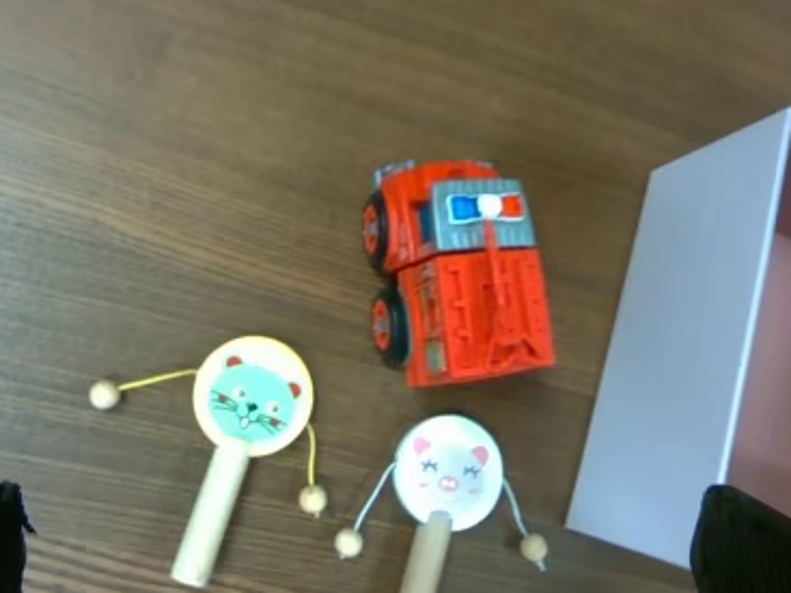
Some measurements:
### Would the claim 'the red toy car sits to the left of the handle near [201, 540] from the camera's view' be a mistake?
yes

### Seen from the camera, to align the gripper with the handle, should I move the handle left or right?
right

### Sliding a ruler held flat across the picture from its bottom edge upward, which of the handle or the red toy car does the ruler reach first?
the handle

